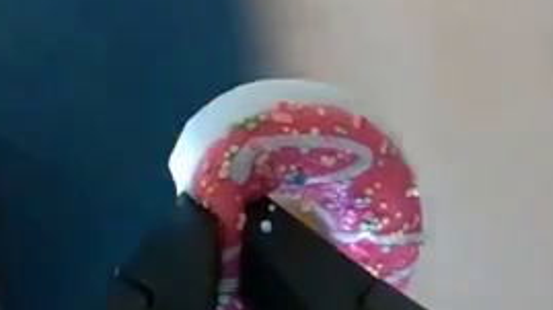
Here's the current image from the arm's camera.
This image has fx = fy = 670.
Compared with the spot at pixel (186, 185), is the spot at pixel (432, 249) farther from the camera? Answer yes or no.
Yes
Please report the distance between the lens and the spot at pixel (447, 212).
20.5 cm
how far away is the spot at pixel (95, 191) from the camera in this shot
19.9 cm
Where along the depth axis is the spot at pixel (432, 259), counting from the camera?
20.4 cm
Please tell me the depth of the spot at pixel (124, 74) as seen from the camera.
20.2 cm
